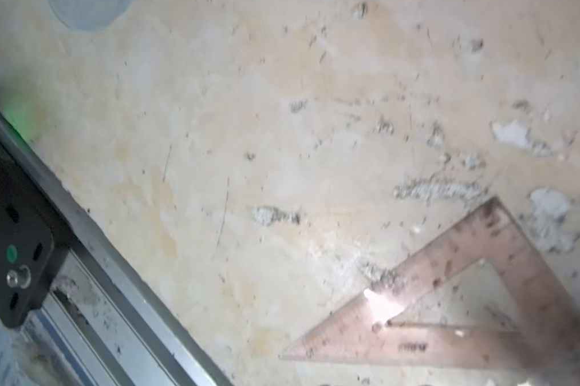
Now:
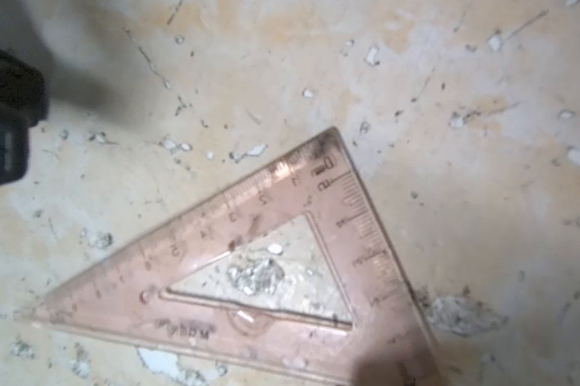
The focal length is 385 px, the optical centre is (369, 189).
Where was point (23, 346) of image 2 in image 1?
[384, 125]
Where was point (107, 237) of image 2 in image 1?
[478, 42]
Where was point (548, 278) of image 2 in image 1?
out of view
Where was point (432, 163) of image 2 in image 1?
out of view
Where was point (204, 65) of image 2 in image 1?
out of view
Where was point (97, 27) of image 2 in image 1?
out of view
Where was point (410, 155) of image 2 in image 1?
out of view
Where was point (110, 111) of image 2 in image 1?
out of view
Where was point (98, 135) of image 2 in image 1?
out of view
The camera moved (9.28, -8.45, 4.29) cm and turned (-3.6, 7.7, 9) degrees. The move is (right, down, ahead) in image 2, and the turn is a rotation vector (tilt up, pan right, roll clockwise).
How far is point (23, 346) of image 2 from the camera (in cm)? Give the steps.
Match in image 1: (384, 125)
Lens distortion: small, but non-square pixels can throw off triangulation
Depth ≈ 12.6 cm
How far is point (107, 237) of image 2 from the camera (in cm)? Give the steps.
Match in image 1: (478, 42)
Lens distortion: small, but non-square pixels can throw off triangulation
Depth ≈ 11.6 cm
